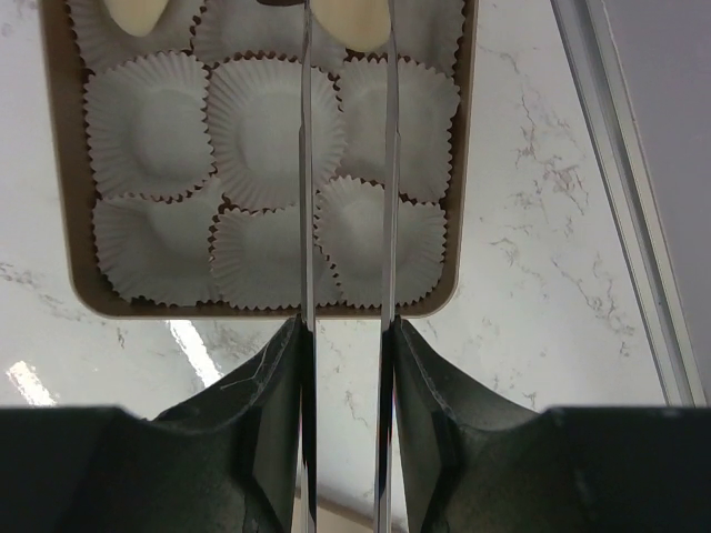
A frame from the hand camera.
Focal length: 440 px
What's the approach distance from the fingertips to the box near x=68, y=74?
Roughly 11.2 centimetres ahead of the tips.
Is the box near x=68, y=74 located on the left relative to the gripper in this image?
Yes.
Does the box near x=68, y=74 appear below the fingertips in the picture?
No.
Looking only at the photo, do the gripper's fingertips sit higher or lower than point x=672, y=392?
In the photo, the gripper's fingertips appear higher than point x=672, y=392.
